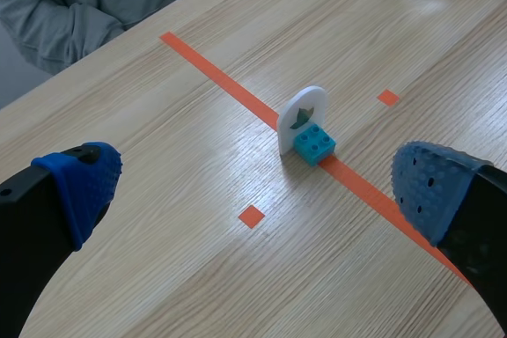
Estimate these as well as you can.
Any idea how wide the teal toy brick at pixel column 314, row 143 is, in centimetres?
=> 4 cm.
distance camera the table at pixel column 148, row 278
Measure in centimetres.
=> 34 cm.
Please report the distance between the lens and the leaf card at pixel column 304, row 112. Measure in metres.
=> 0.35 m.
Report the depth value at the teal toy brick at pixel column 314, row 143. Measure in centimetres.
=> 37 cm.
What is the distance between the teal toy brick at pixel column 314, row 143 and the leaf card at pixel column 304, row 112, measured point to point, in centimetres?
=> 4 cm.
